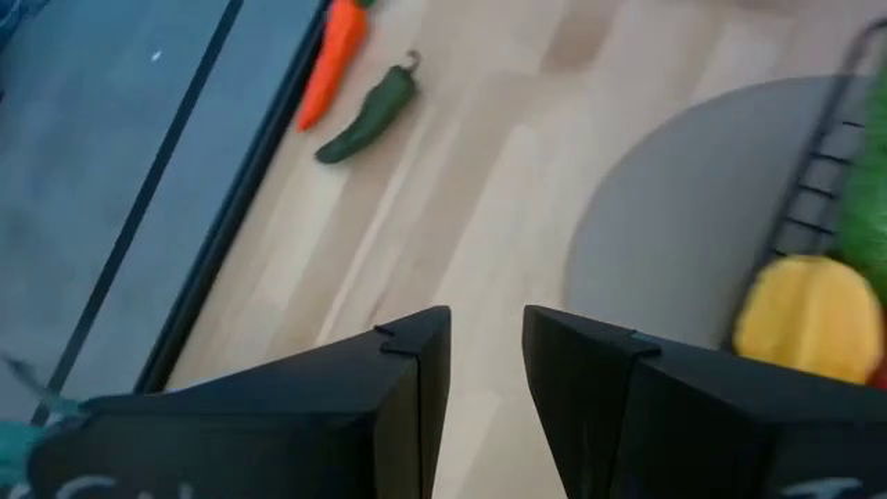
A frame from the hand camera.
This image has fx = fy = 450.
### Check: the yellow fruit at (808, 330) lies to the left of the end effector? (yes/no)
no

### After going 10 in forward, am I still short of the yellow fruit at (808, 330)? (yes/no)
no

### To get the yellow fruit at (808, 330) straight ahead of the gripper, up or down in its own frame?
down

